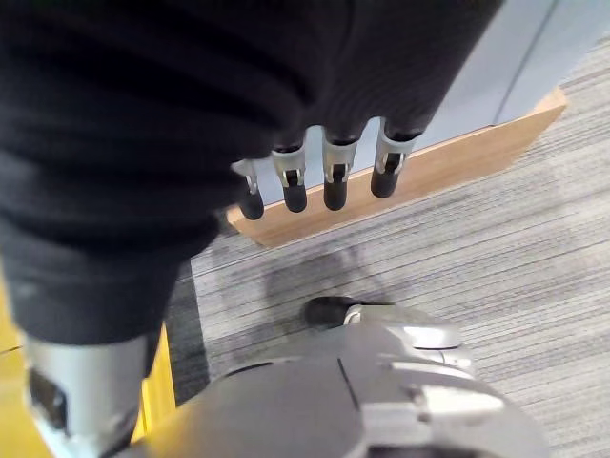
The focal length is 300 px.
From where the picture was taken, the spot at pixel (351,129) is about 10.2 cm away.
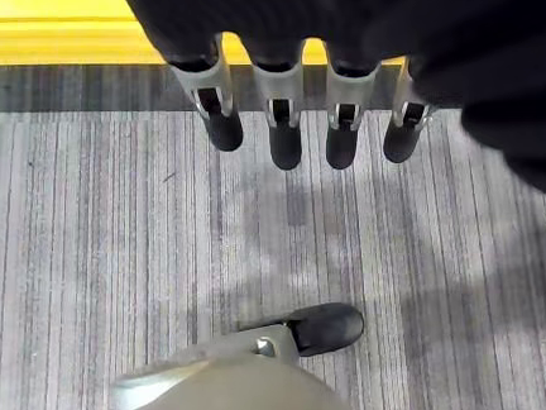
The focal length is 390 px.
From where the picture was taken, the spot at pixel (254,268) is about 56.0 cm away.
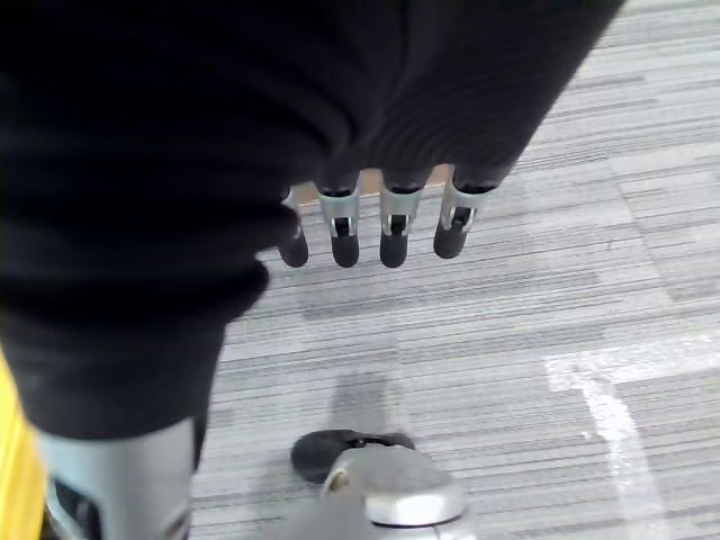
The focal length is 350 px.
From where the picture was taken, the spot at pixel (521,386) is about 50.8 cm away.
